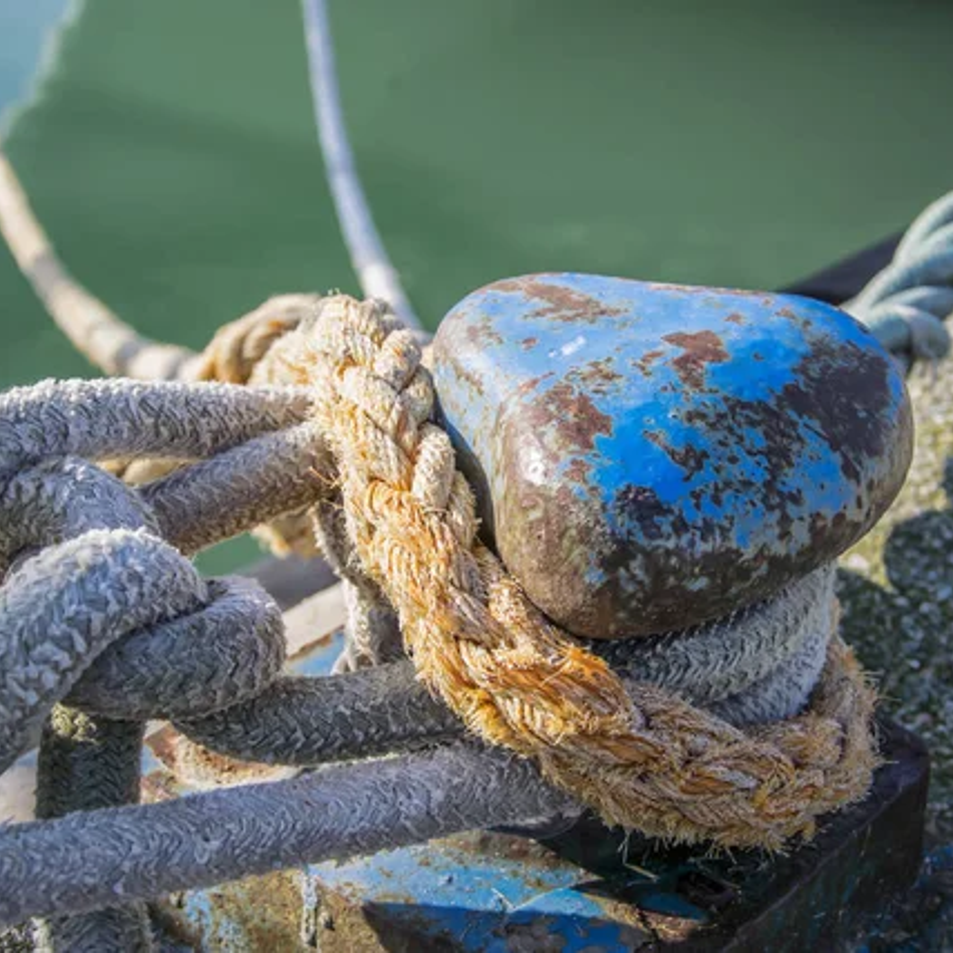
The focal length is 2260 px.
More than 2 m between the camera and the blue painted bollard at 666,440? no
How far does the camera sit from the spot at pixel 759,364? Round it. Reply in plain English. Depth: 1.3 m.
Looking at this photo, what's the depth of the yellow braided rope at 541,659? Round it. Reply in plain English. Estimated at 1.3 m.
Looking at this photo, what's the depth of the spot at pixel 311,443? Round it. Reply in plain English. Depth: 1.4 m.
